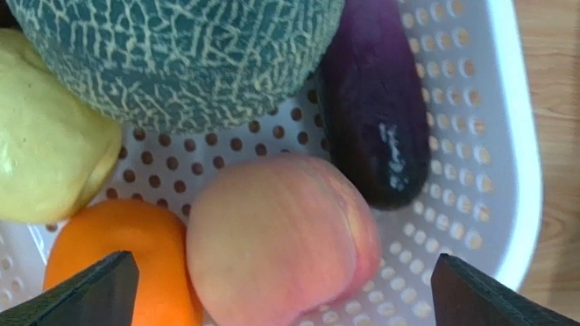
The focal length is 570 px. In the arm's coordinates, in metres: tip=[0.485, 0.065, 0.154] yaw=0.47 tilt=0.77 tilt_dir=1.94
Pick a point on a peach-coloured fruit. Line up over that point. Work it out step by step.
Peach-coloured fruit: pixel (281, 230)
Spot straight below the gripper: (271, 234)
Offset right in the image ~ 0.004 m
Offset up in the image ~ 0.001 m
Image right, in the arm's axes = (cos(yaw), sin(yaw)) = (cos(0.47), sin(0.47)) = (0.892, 0.453)
Image up, in the arm's axes = (-sin(yaw), cos(yaw)) = (-0.453, 0.892)
Move = offset right * image right + offset up * image up = 0.004 * (0.892, 0.453) + 0.001 * (-0.453, 0.892) = (0.003, 0.003) m
New position = tip + move = (0.485, 0.065) + (0.003, 0.003) = (0.488, 0.068) m
Distance to move = sqrt(0.003**2 + 0.003**2) = 0.004 m
Already lined up (within 0.02 m)? 0.004 < 0.02, so yes
